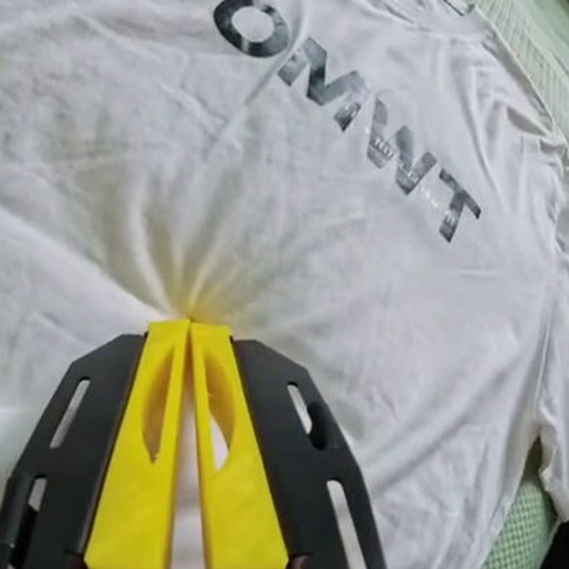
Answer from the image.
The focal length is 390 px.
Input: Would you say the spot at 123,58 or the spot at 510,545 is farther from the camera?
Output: The spot at 510,545
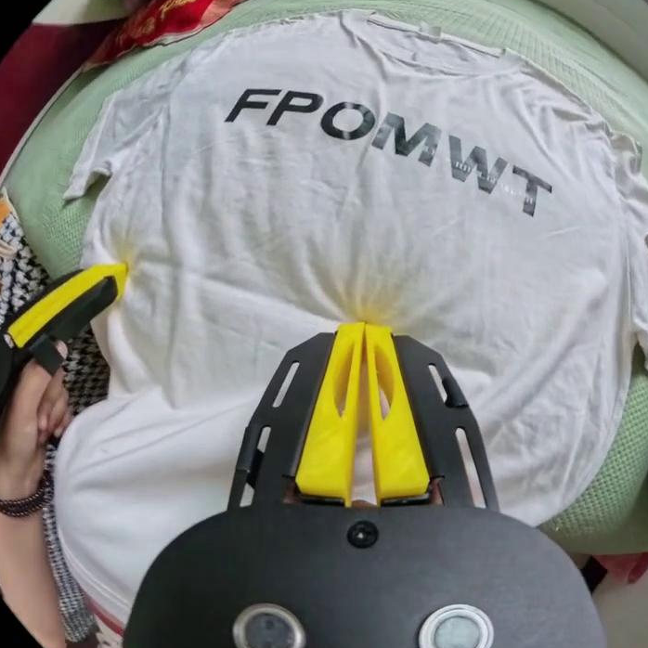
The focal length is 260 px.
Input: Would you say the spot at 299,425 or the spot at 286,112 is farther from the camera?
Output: The spot at 286,112
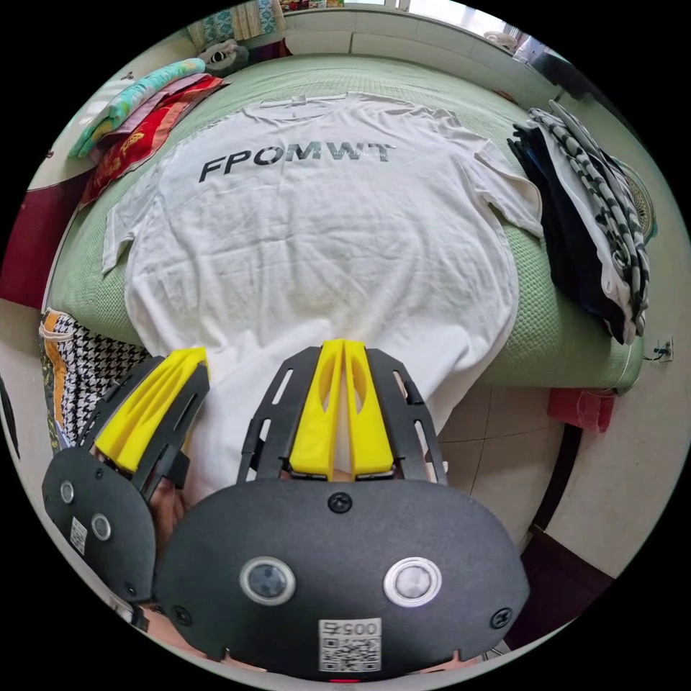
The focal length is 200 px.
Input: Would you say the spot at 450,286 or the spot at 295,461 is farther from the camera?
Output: The spot at 450,286
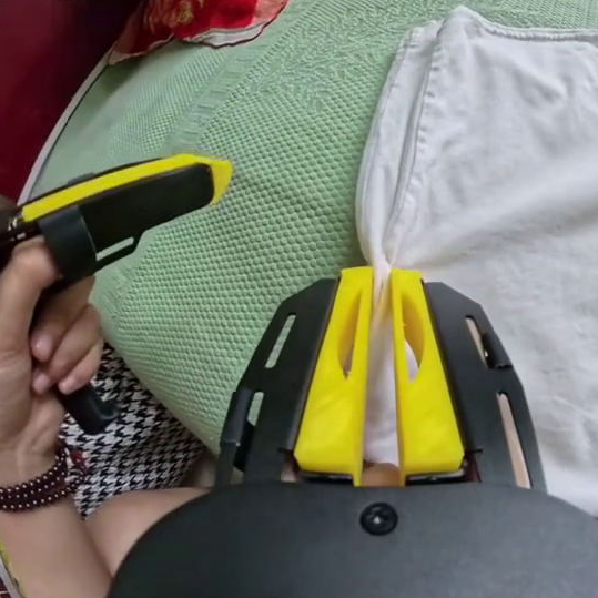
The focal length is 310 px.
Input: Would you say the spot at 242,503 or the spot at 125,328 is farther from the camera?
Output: The spot at 125,328
